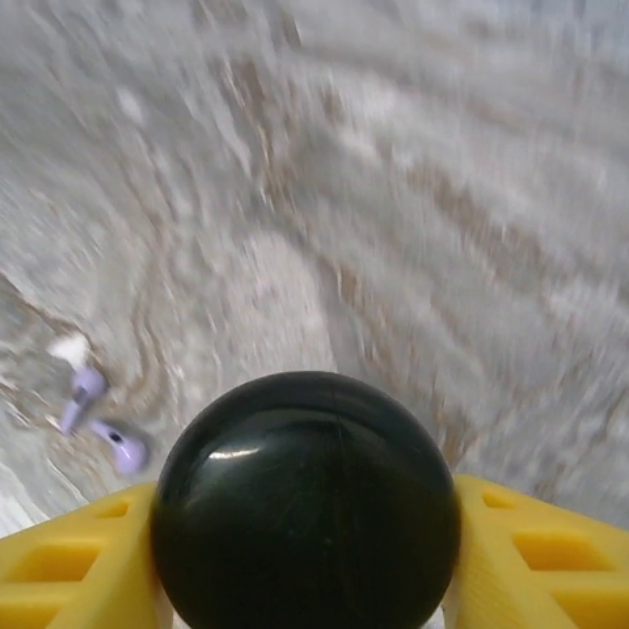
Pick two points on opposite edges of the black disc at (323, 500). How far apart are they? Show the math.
Physical size ≈ 4.7 cm
Edge pixels: (156, 500), (455, 500)
Size in the image = 455 - 156 = 299 px
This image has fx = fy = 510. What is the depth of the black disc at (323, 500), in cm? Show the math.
Distance from the camera = focal length * physical size / size in the image = 510 * 4.7 / 299 = 8.0 cm
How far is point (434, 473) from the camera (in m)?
0.078
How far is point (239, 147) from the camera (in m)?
0.334
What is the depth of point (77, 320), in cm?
27.2
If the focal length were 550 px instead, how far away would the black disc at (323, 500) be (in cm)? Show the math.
Distance from the camera = focal length * physical size / size in the image = 550 * 4.7 / 299 = 8.6 cm
